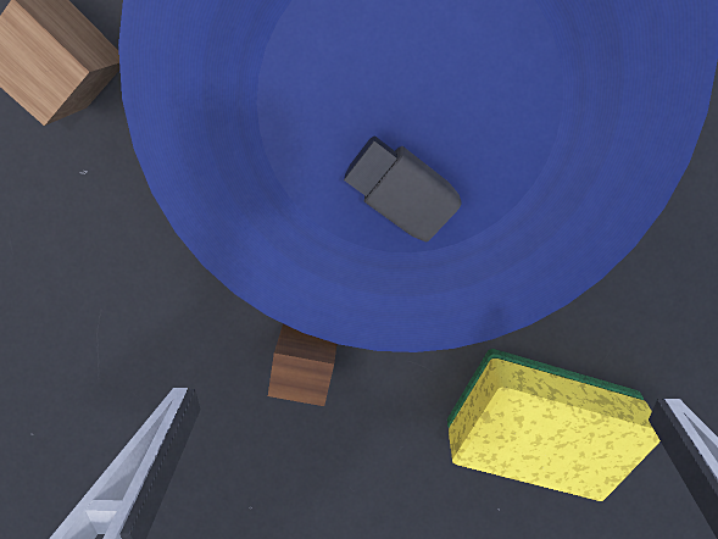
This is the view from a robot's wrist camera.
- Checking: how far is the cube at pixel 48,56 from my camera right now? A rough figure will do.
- Roughly 16 cm from the viewpoint.
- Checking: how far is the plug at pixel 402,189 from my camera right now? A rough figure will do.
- Roughly 18 cm from the viewpoint.
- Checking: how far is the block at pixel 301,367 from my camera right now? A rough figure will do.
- Roughly 22 cm from the viewpoint.
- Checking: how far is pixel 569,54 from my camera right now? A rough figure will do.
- Roughly 17 cm from the viewpoint.
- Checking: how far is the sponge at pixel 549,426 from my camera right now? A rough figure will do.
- Roughly 23 cm from the viewpoint.
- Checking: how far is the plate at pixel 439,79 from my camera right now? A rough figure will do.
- Roughly 17 cm from the viewpoint.
